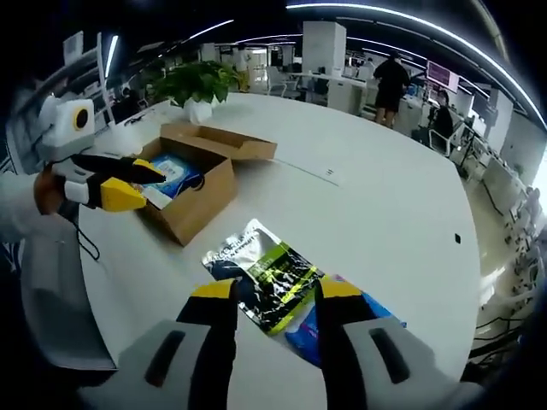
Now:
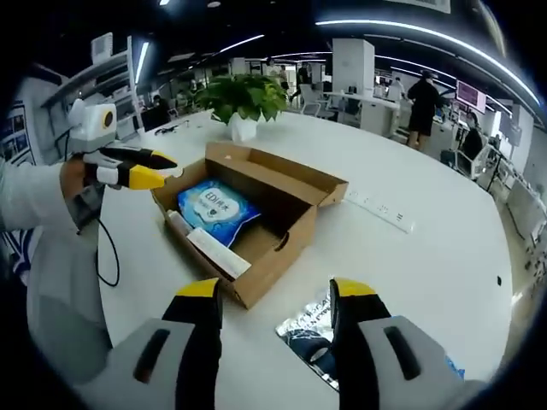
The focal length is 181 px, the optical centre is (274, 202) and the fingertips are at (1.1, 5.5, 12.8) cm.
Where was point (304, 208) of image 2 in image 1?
[221, 161]
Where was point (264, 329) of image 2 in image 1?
[193, 260]
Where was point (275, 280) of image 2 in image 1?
[206, 223]
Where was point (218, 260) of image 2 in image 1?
[158, 204]
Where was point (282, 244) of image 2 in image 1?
[200, 186]
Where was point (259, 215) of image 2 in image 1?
[197, 175]
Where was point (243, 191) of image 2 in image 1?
[189, 160]
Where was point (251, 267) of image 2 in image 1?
[173, 200]
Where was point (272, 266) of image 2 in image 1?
[193, 204]
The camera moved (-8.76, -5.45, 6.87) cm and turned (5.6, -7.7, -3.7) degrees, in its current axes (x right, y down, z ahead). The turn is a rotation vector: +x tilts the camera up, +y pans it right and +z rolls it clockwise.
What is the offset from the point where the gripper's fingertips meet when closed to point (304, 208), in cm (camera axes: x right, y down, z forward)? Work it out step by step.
Match in image 1: (221, 161)
Lens distortion: small
With the camera's turn undone = (221, 161) rotated by (-5.6, 7.7, 3.7) degrees = (249, 178)
Disparity in x = 249 − 304 = -55 px
Pixels from centre = 249 − 274 = -25 px
Depth = (focal length × move right − pixels from centre × move ahead) / disparity = (181 × (-8.76) − (-25) × 6.87) / (-55) = (-1585.56 − (-171.75)) / (-55) = -1413.81 / (-55) = 25.7 cm
Right of the camera = (x − centre x) × depth / focal length = (304 − 274) × 25.7 / 181 = 4.3 cm
Down from the camera = (y − centre y) × depth / focal length = (208 − 202) × 25.7 / 181 = 0.9 cm
From the fingertips = (right, down, depth) − fingertips = (4.3, 0.9, 25.7) − (1.1, 5.5, 12.8) = (3.2, -4.6, 12.9) cm
Between the fingers? no
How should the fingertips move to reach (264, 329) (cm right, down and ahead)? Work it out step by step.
Match in image 1: (193, 260)
Lens distortion: too large to triangulate
Estimated depth ≈ 19.3 cm
Right of the camera ≈ -1.4 cm
Down from the camera ≈ 16.6 cm
From the fingertips = (right, down, depth) − fingertips = (-1.4, 16.6, 19.3) − (1.1, 5.5, 12.8) = (-2.5, 11.1, 6.5) cm
Between the fingers? no
